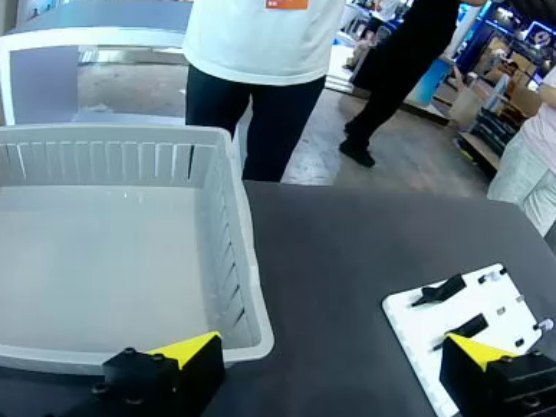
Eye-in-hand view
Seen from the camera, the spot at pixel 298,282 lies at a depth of 0.293m.
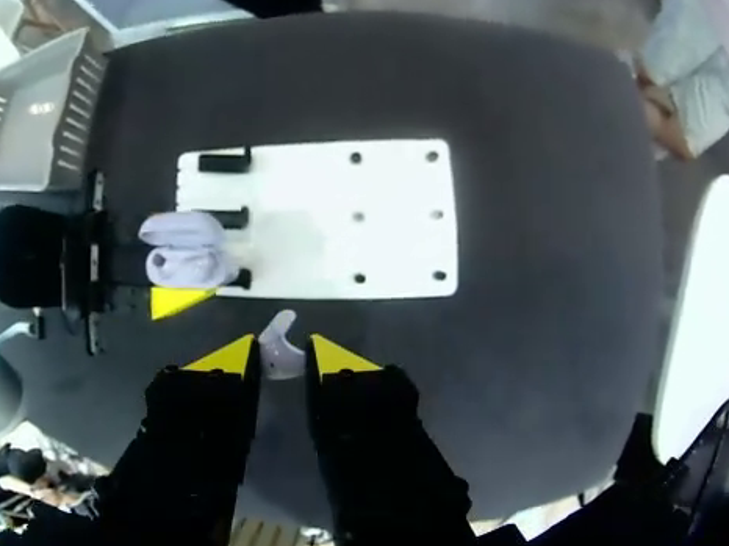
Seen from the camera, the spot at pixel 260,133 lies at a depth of 0.321m.
